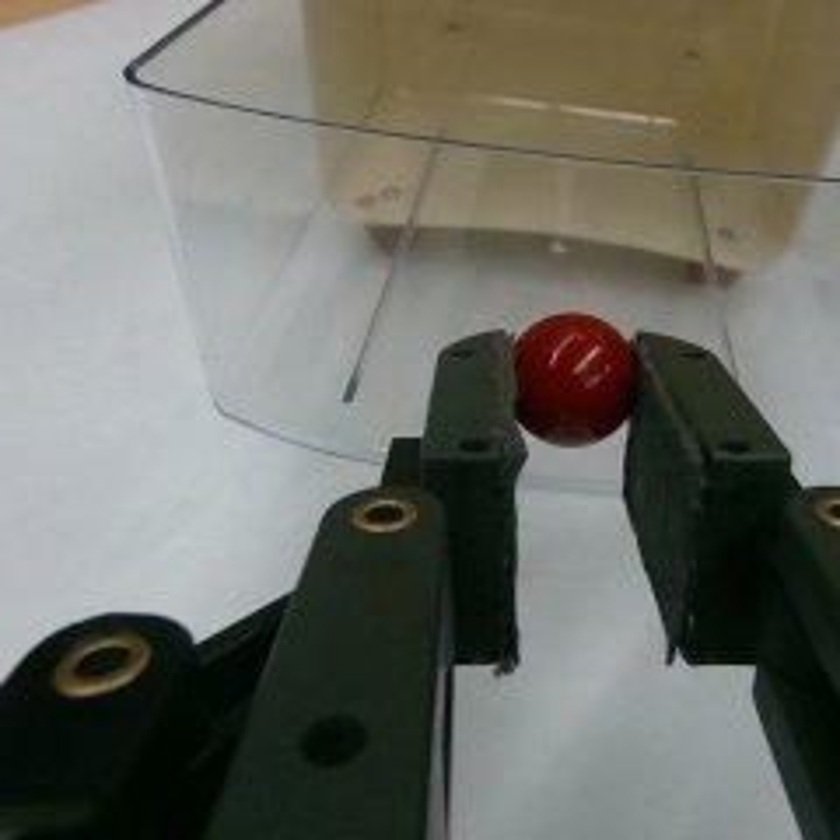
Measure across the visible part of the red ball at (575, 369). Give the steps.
Physical span ≈ 1.8 cm
Endpoints: (575, 313), (575, 446)
Apparent span = 446 - 313 = 133 px
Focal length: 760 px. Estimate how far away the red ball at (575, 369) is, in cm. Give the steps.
Depth = focal length · physical span / apparent span = 760 · 1.8 / 133 = 10.3 cm
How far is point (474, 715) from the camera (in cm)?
13.7
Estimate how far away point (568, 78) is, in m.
0.310
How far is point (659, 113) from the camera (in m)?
0.314
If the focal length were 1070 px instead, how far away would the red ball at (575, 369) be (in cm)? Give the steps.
Depth = focal length · physical span / apparent span = 1070 · 1.8 / 133 = 14.5 cm
